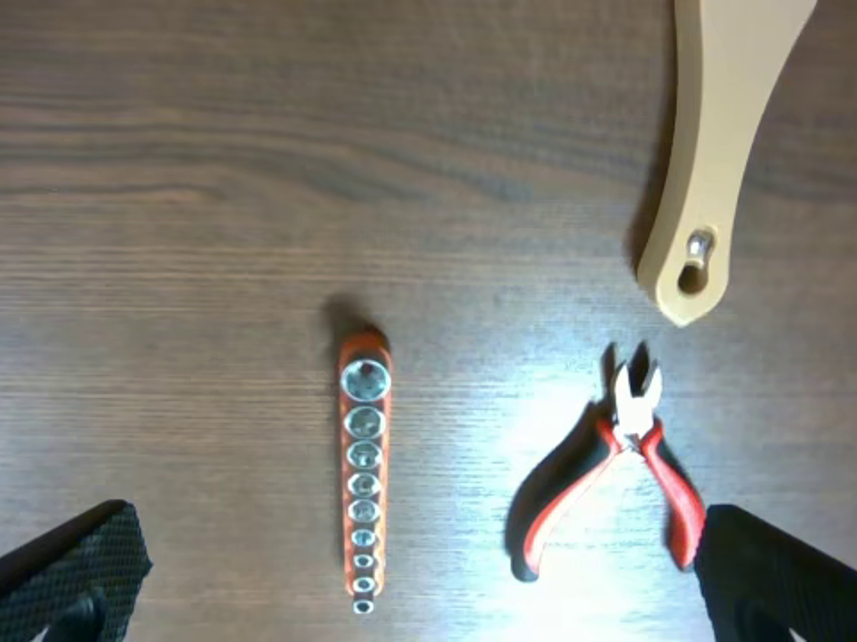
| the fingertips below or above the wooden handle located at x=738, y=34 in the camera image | below |
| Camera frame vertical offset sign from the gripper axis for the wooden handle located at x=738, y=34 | up |
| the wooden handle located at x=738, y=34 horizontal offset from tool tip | 3.6 inches right |
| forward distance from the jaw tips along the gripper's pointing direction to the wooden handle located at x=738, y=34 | 4.3 inches |
